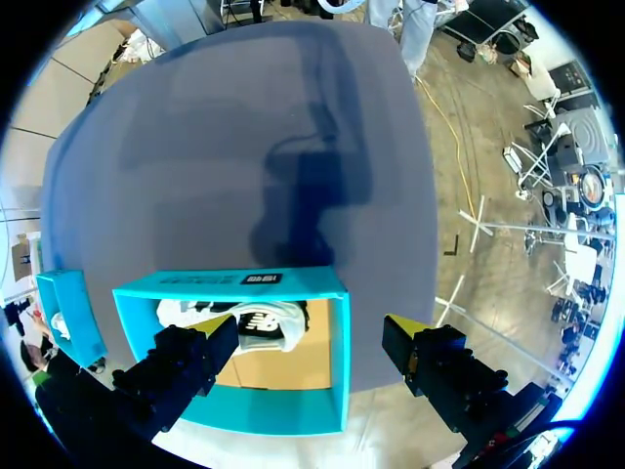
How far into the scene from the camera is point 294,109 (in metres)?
0.34

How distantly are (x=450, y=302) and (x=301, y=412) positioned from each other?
140.4 cm

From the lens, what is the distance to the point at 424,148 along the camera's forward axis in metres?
0.36

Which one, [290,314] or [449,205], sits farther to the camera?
[449,205]

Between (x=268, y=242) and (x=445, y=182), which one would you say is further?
(x=445, y=182)

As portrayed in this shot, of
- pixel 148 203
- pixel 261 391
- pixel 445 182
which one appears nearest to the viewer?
pixel 148 203

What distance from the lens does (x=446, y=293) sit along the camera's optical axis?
1223 millimetres

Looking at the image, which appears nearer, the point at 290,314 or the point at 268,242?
the point at 290,314

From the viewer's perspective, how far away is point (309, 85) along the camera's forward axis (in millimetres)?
335

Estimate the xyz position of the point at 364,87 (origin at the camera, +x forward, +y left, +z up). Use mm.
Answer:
(340, -114, 321)

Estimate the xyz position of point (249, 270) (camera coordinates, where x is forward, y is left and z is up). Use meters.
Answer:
(0.353, 0.109, -0.055)

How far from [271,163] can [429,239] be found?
33.9cm

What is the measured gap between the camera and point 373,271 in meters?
0.37

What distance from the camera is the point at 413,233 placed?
369 millimetres

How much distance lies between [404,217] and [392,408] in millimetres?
2006

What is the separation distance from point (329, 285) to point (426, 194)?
0.914 ft

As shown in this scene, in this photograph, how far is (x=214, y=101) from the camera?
32.9 cm

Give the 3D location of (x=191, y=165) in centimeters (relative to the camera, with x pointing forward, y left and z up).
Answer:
(33.9, 23.4, 14.5)

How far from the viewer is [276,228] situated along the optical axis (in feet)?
1.17

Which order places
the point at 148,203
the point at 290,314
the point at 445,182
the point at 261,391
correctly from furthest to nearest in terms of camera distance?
the point at 445,182 > the point at 261,391 > the point at 148,203 > the point at 290,314

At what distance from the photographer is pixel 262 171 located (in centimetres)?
34.7

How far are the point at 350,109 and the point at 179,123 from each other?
363mm

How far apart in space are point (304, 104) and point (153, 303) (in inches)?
19.76
